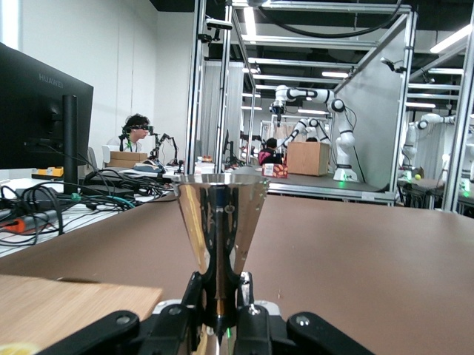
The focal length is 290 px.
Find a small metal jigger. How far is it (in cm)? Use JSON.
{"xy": [221, 205], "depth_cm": 11.8}
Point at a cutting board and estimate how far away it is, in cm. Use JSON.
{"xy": [41, 310], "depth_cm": 29.2}
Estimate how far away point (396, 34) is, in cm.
203.3
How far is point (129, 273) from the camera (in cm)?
43.3
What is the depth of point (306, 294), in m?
0.408
